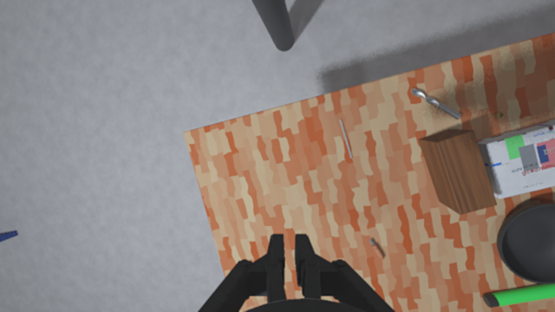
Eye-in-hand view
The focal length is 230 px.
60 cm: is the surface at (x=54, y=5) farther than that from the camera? yes
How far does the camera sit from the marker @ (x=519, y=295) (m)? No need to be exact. 0.37 m
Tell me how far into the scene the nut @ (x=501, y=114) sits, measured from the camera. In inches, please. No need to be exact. 14 in
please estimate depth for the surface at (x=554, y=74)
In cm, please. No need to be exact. 33 cm
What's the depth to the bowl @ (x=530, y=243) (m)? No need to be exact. 0.36 m
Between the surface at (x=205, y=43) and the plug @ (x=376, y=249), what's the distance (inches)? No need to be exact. 43 in
